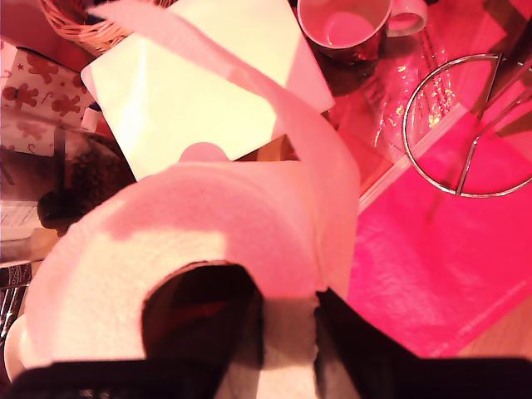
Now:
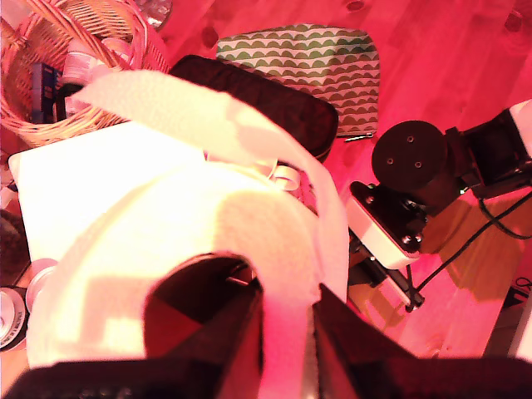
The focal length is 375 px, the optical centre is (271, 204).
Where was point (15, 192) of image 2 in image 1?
[99, 111]
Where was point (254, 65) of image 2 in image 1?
out of view
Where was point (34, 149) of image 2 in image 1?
[101, 56]
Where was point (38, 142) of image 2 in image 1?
[102, 46]
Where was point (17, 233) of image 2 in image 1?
[115, 156]
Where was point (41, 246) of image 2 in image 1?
[141, 164]
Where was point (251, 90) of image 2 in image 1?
out of view
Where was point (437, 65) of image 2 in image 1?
out of view
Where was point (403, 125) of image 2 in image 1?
moved
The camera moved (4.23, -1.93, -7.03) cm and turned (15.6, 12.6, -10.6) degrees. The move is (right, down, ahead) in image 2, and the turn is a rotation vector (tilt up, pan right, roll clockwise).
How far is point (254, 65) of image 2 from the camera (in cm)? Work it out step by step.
In image 1: out of view, so can't triangulate
Depth ≈ 51.6 cm
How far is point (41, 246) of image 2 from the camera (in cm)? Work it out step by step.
In image 1: (141, 164)
Lens distortion: small
With the camera's turn undone = (141, 164) rotated by (-15.6, -12.6, 10.6) degrees = (41, 234)
Disparity in y = 234 - 246 = -12 px
Pixels from centre = 234 - 204 = 30 px
Depth = (focal length × move down - pixels from centre × move ahead) / disparity = (375 × (-1.93) - 30 × (-7.03)) / (-12) = (-723.75 - (-210.9)) / (-12) = -512.85 / (-12) = 42.7 cm
